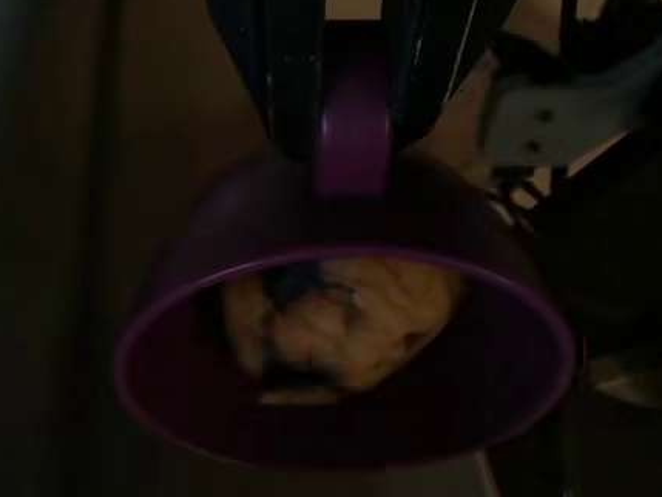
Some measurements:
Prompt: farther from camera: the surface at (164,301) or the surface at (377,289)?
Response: the surface at (377,289)

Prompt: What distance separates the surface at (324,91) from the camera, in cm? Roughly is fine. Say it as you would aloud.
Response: nine centimetres

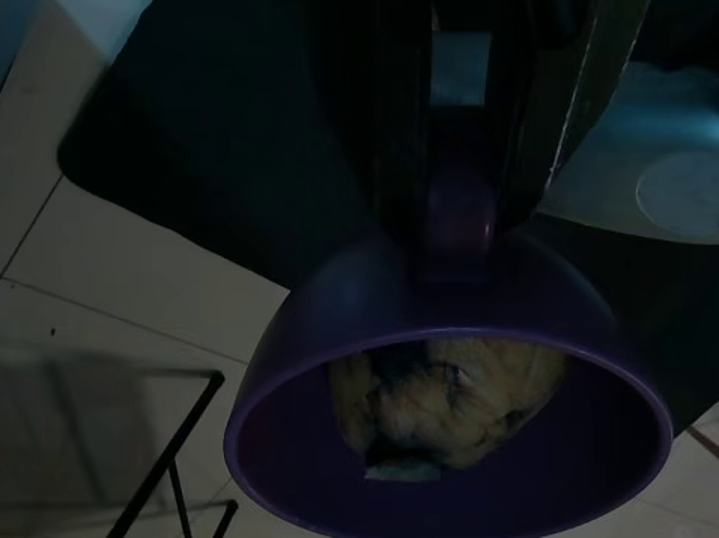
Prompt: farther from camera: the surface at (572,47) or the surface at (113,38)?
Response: the surface at (113,38)

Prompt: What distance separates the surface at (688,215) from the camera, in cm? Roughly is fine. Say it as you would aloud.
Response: twenty-nine centimetres

